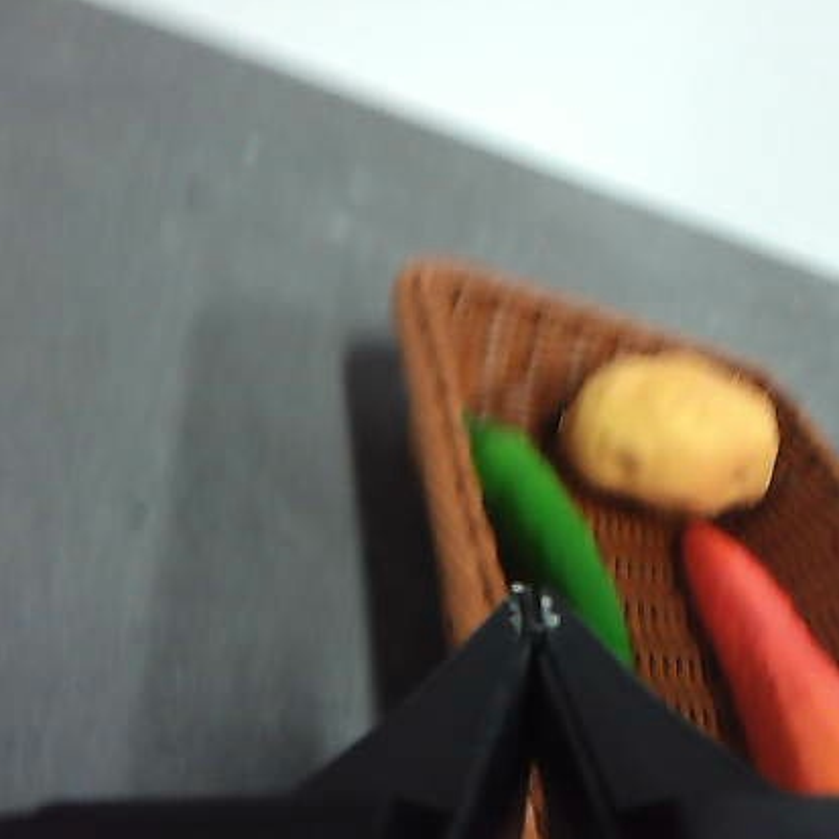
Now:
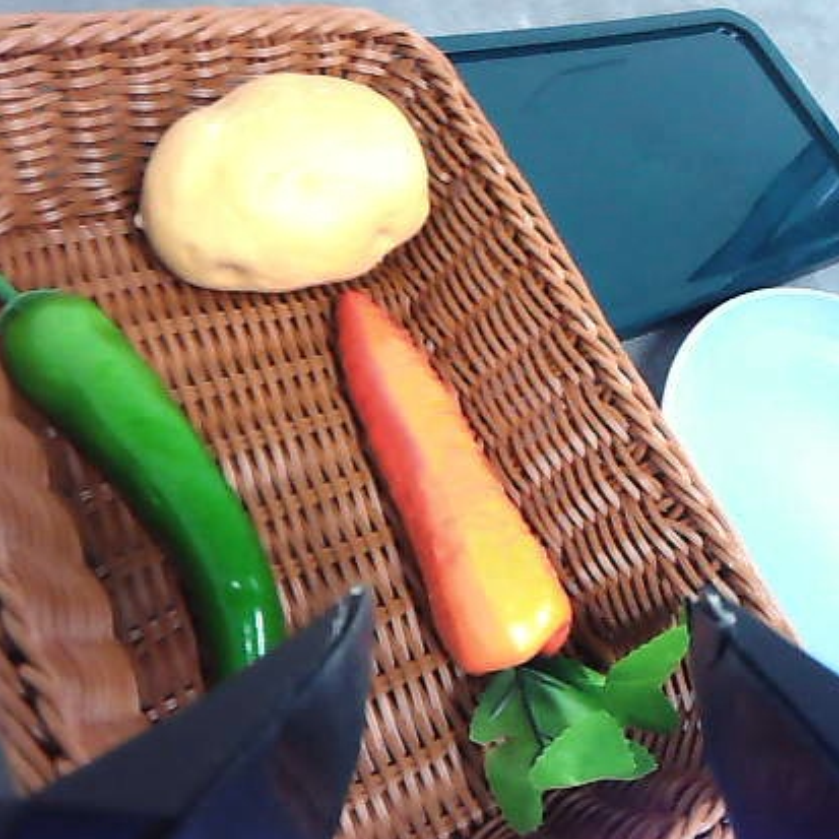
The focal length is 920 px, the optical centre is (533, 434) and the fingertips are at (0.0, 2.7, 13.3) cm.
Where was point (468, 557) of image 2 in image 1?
[812, 702]
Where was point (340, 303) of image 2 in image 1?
[688, 525]
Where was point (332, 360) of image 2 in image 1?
[671, 566]
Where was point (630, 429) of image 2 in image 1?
out of view
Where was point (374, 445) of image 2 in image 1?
[711, 621]
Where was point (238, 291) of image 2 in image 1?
[614, 495]
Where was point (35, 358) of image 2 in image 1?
[485, 455]
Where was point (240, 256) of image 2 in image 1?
[638, 451]
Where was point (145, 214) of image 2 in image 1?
[569, 418]
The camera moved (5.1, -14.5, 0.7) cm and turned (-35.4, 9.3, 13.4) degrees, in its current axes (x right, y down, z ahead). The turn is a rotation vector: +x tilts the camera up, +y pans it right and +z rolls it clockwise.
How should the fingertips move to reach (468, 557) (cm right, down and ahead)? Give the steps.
Match in image 1: (812, 702)
Lens distortion: small
With the camera's turn undone = (812, 702) rotated by (35.4, -9.3, -13.4) degrees = (644, 63)
Disparity in y = 63 - 557 = -494 px
Pixels from centre = 63 - 434 = -371 px
Depth = (focal length * move down - pixels from centre * move ahead) / disparity = (920 * (-14.5) - (-371) * 0.7) / (-494) = (-13340 - (-259.7)) / (-494) = -13080.3 / (-494) = 26.5 cm
Right of the camera = (x - centre x) * depth / focal length = (468 - 533) * 26.5 / 920 = -1.9 cm
Down from the camera = (y - centre y) * depth / focal length = (557 - 434) * 26.5 / 920 = 3.5 cm
Offset = (right, down, depth) - fingertips = (-1.9, 3.5, 26.5) - (0.0, 2.7, 13.3) = (-1.9, 0.8, 13.2) cm
Is that point where the fingertips would close? no
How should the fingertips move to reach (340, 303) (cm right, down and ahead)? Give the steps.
Match in image 1: (688, 525)
Lens distortion: small
With the camera's turn undone = (688, 525) rotated by (35.4, -9.3, -13.4) degrees = (490, -112)
Disparity in y = -112 - 303 = -415 px
Pixels from centre = -112 - 434 = -546 px
Depth = (focal length * move down - pixels from centre * move ahead) / disparity = (920 * (-14.5) - (-546) * 0.7) / (-415) = (-13340 - (-382.2)) / (-415) = -12957.8 / (-415) = 31.2 cm
Right of the camera = (x - centre x) * depth / focal length = (340 - 533) * 31.2 / 920 = -6.5 cm
Down from the camera = (y - centre y) * depth / focal length = (303 - 434) * 31.2 / 920 = -4.4 cm
Offset = (right, down, depth) - fingertips = (-6.5, -4.4, 31.2) - (0.0, 2.7, 13.3) = (-6.5, -7.1, 17.9) cm
Is that point where the fingertips would close? no
